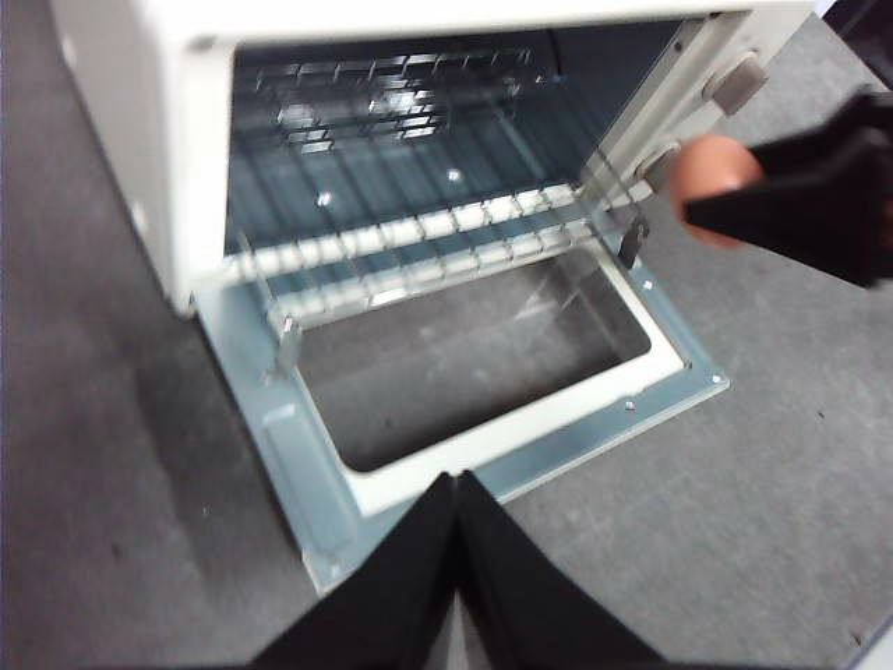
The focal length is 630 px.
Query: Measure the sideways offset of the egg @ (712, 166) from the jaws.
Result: Right by 0.11 m
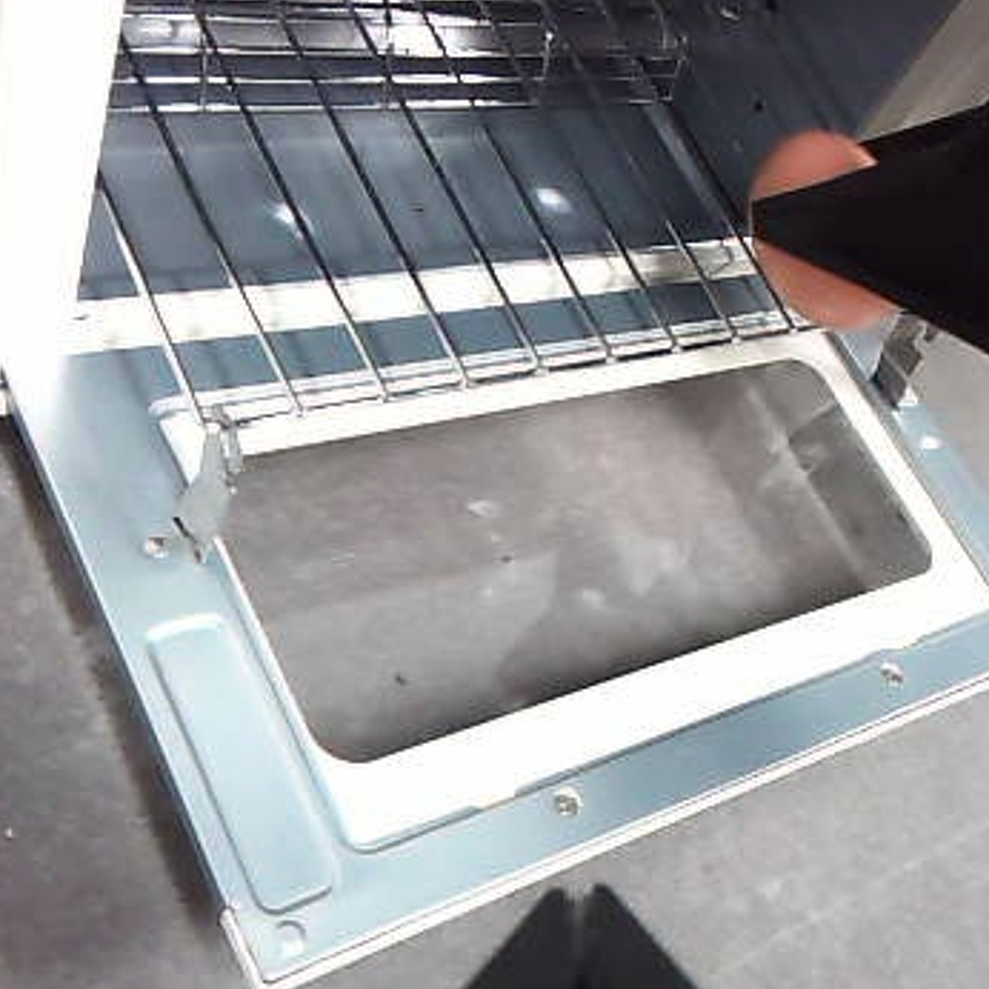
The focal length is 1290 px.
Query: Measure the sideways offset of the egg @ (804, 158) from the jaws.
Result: Right by 0.06 m
